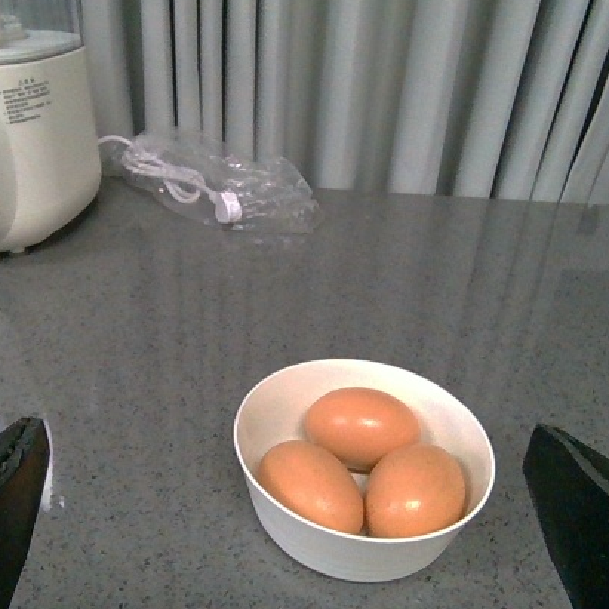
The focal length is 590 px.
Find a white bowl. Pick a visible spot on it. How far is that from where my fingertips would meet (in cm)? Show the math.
Where the fingertips would meet: at (275, 440), depth ≈ 10.0 cm
White bowl: at (268, 418), depth ≈ 30.3 cm
Ahead = object depth - fingertip depth = 30.3 - 10.0 = 20.3 cm
Right of the fingertips ≈ 1.3 cm
Down from the fingertips ≈ 3.4 cm
Total distance = √(ahead² + right² + down²) = √(20.3² + 1.3² + 3.4²) = 20.6 cm
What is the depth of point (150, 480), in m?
0.308
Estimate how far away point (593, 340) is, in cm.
42.9
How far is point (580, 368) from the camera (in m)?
0.398
